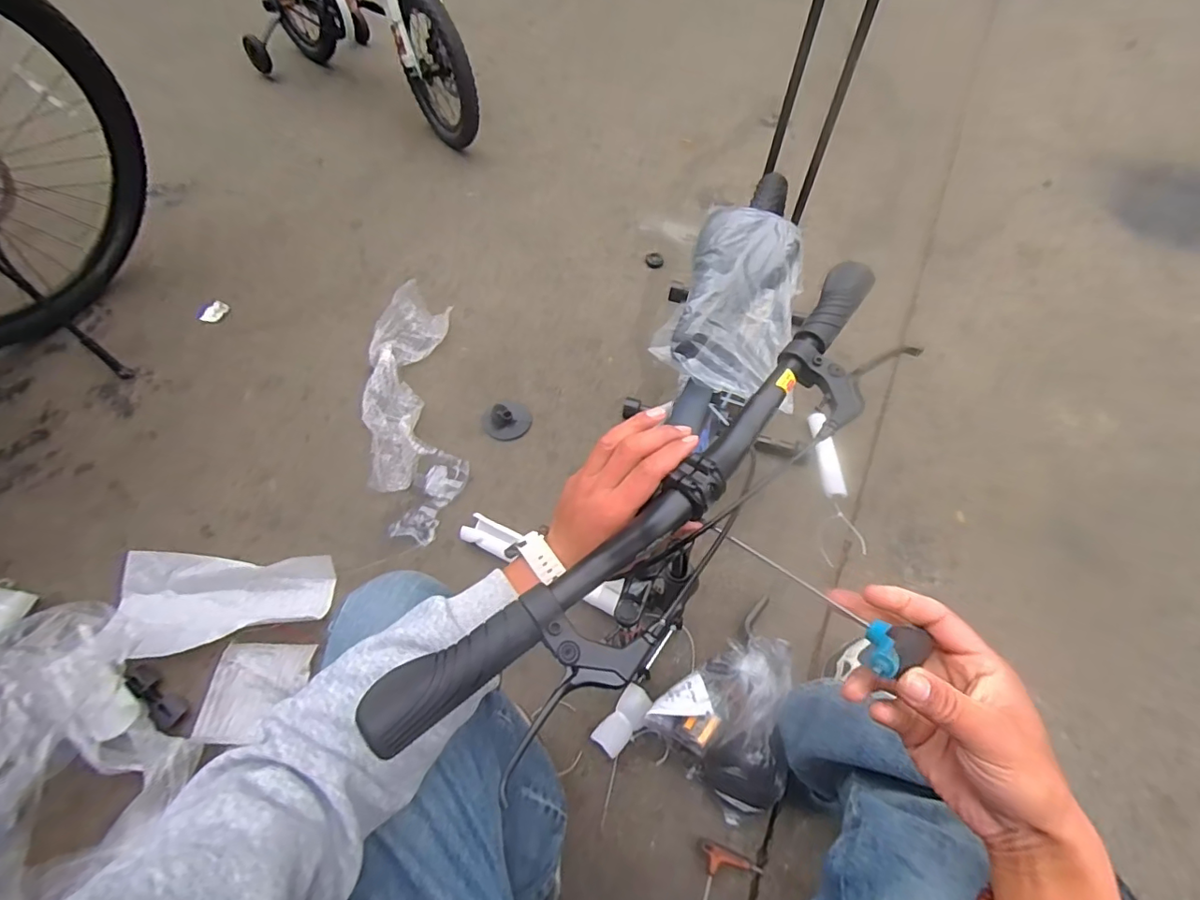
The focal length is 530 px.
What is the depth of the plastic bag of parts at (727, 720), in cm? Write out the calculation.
Edge pixels: (730, 643), (731, 824)
True size: about 27.9 cm
Apparent size = sqrt((731 - 730)^2 + (824 - 643)^2) = 181 px
Distance from the camera = focal length * true size / apparent size = 530 * 27.9 / 181 = 81.7 cm
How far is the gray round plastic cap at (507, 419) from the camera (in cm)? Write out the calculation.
Edge pixels: (481, 421), (532, 421)
True size: about 11.0 cm
Apparent size = 532 - 481 = 51 px
Distance from the camera = focal length * true size / apparent size = 530 * 11.0 / 51 = 114.3 cm
